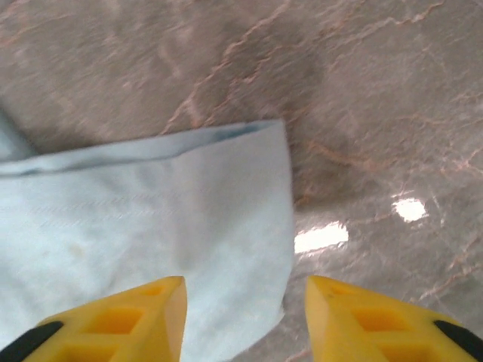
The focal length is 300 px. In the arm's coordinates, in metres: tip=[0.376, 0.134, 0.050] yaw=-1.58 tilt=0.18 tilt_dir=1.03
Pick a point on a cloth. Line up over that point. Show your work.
Cloth: at (188, 225)
Where the gripper would land: (256, 241)
Error right in the picture: about -0.028 m
Error up in the picture: about 0.005 m
Picture right, in the arm's axes = (cos(yaw), sin(yaw)) = (cos(-1.58), sin(-1.58)) = (-0.009, -1.000)
Picture up, in the arm's axes = (-sin(yaw), cos(yaw)) = (1.000, -0.009)
Move = error right * picture right + error up * picture up = -0.028 * (-0.009, -1.000) + 0.005 * (1.000, -0.009) = (0.005, 0.028) m
Goal = tip + move = (0.376, 0.134) + (0.005, 0.028) = (0.381, 0.162) m
Length of the move = sqrt(0.005^2 + 0.028^2) = 0.028 m
Lined up already (within 0.02 m)? 0.028 >= 0.02, so no
